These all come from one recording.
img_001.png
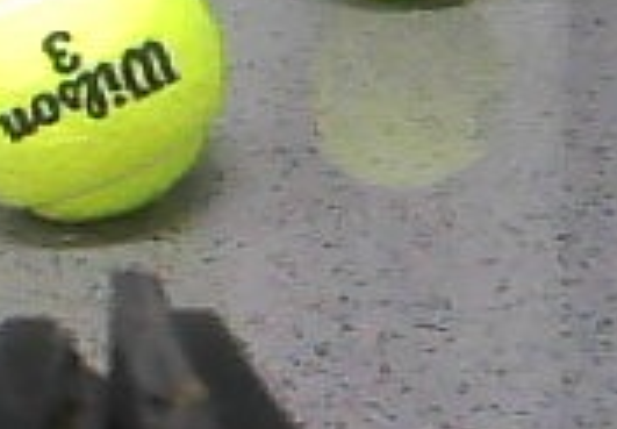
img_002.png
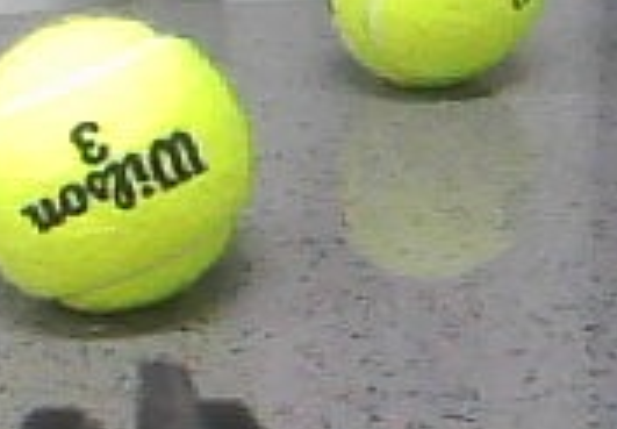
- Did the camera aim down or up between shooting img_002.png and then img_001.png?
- down
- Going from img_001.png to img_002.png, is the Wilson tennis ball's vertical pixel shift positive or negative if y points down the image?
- positive
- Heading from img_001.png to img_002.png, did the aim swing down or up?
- up
